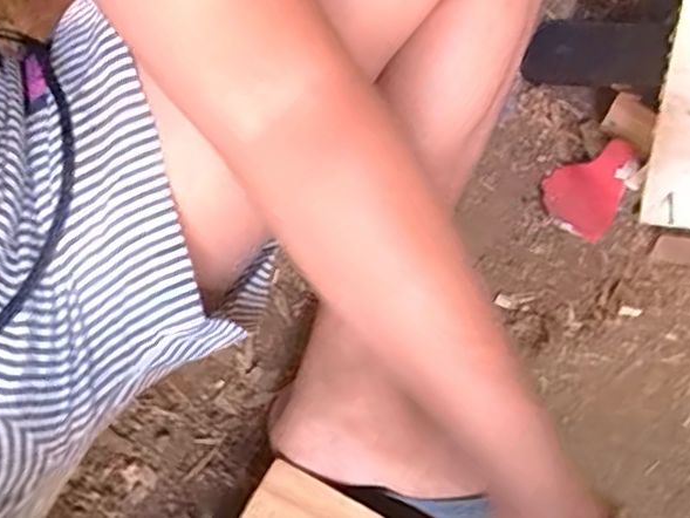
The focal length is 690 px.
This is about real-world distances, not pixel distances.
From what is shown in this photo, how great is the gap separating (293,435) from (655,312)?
12.92 inches

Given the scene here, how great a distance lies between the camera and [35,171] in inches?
13.03

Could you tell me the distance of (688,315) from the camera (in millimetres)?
583

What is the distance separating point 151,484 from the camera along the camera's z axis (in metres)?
0.519

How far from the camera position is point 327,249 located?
0.287m

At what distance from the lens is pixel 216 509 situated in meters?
0.524

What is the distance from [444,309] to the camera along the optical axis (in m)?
0.283

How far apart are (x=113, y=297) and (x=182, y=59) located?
5.27 inches

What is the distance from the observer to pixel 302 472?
0.486 m

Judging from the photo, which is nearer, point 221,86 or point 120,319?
point 221,86

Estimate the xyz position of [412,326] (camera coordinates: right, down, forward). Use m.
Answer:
(0.028, 0.028, 0.286)

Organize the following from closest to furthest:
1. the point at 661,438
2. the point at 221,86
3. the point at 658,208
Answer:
1. the point at 221,86
2. the point at 661,438
3. the point at 658,208

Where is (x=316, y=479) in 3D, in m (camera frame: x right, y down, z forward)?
(-0.020, 0.155, 0.484)

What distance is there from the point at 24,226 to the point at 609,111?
1.688 feet

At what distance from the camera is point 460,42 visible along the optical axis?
1.232 feet

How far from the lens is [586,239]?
0.615 m

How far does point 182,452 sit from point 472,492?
224 mm

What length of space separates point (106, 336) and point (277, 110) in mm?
152

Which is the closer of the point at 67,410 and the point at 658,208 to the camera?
the point at 67,410

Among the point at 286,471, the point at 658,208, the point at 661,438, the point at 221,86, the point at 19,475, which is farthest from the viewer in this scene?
the point at 658,208

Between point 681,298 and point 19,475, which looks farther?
point 681,298

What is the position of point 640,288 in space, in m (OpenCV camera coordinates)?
(0.257, 0.026, 0.599)

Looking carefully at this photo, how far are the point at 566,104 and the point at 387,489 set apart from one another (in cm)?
39.6
